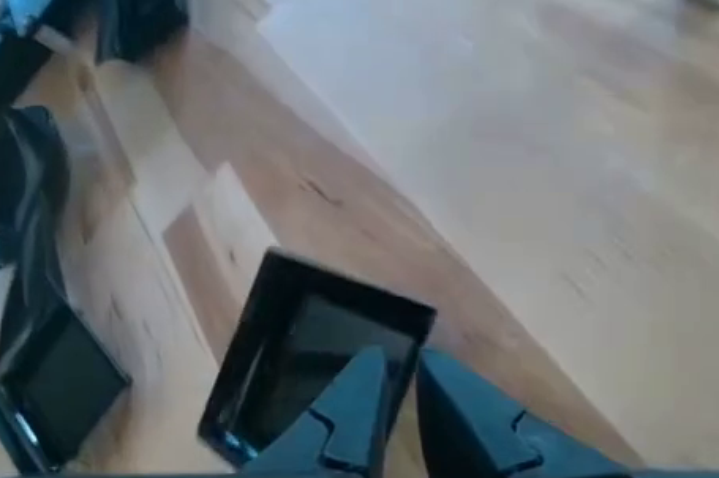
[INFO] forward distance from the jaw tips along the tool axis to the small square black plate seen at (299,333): 4.0 centimetres
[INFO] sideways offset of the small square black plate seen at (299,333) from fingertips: left: 2.7 centimetres
